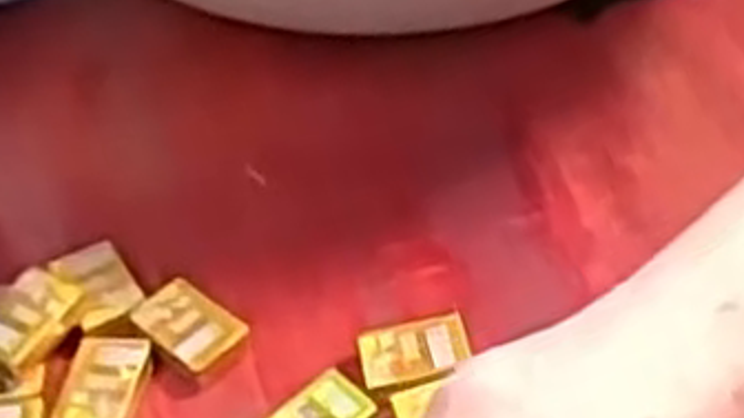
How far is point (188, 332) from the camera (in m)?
0.340
